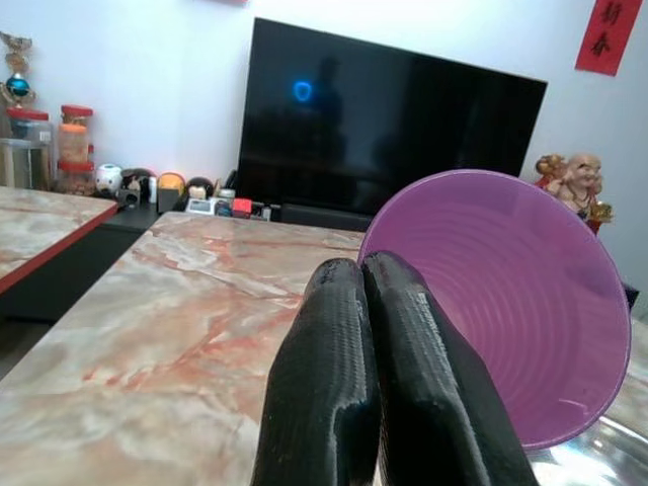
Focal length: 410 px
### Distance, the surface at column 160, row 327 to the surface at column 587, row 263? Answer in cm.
44.5 centimetres

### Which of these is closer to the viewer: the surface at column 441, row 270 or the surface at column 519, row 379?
The surface at column 519, row 379

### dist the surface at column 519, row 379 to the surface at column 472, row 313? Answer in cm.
3.0 centimetres

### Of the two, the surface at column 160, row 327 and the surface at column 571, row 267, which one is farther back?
The surface at column 160, row 327

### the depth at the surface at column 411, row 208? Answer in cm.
13.5 centimetres

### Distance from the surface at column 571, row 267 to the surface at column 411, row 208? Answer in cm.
5.3 centimetres

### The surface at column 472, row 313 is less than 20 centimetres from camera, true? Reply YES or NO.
YES

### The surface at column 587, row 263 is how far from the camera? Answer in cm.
12.3 centimetres

